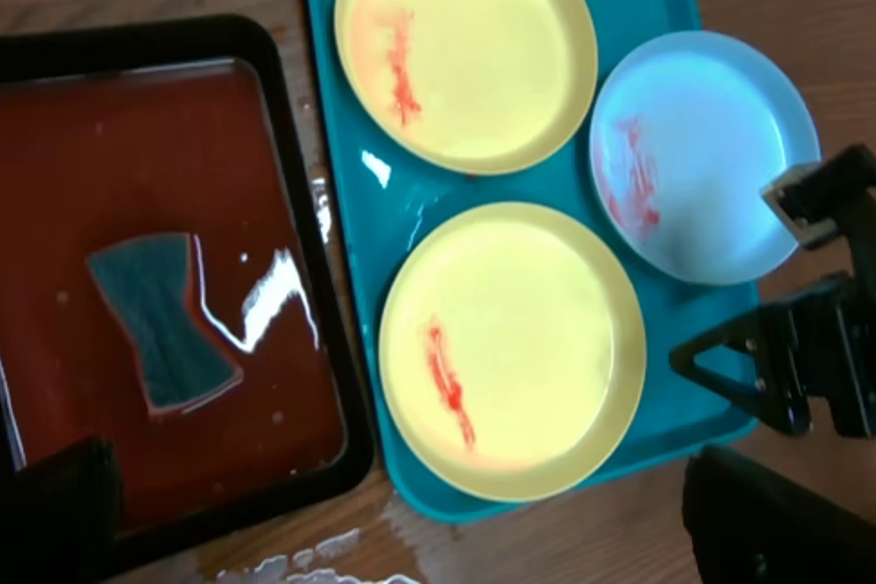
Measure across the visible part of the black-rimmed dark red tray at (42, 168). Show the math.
Actual span ≈ 28.9 cm
Opposite edges: (75, 33), (191, 545)
Apparent span = √((191 - 75)² + (545 - 33)²) = 525 px
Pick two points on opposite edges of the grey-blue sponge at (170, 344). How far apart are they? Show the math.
Actual span ≈ 9.5 cm
Opposite edges: (134, 238), (193, 409)
Apparent span = √((193 - 134)² + (409 - 238)²) = 181 px
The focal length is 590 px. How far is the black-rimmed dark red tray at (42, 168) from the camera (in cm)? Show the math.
Depth = focal length · actual span / apparent span = 590 · 28.9 / 525 = 32.5 cm
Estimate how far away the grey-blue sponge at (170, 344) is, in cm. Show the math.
Depth = focal length · actual span / apparent span = 590 · 9.5 / 181 = 31.0 cm
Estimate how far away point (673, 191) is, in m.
0.435
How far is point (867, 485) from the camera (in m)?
0.465
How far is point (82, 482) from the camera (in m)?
0.084
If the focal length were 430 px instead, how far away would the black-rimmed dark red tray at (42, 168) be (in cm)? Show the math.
Depth = focal length · actual span / apparent span = 430 · 28.9 / 525 = 23.7 cm
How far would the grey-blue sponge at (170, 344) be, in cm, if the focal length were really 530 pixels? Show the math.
Depth = focal length · actual span / apparent span = 530 · 9.5 / 181 = 27.8 cm
